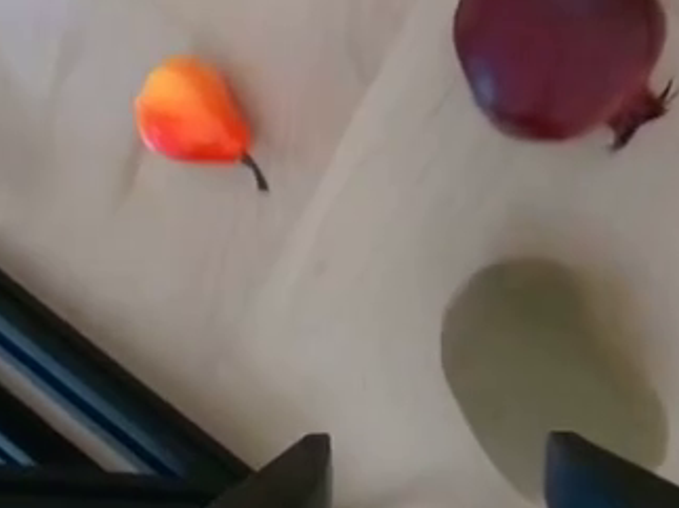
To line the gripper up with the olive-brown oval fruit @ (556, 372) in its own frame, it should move 0.047 m to the right and 0.027 m down.
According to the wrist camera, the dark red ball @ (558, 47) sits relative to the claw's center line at 0.065 m up.
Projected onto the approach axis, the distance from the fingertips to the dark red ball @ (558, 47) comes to 0.067 m.
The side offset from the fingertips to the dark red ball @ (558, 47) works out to 0.031 m to the right.
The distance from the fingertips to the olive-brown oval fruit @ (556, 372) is 0.114 m.
